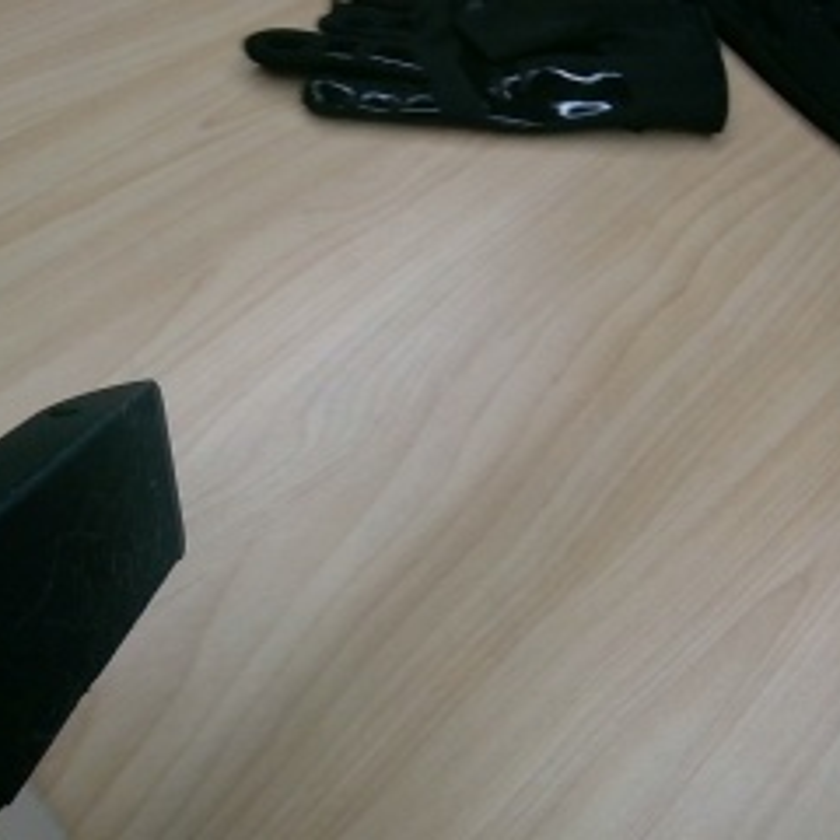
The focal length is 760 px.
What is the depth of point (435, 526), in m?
0.257
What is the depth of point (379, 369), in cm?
28.1
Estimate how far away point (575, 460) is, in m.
0.275
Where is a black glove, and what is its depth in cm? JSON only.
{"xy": [502, 64], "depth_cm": 34.0}
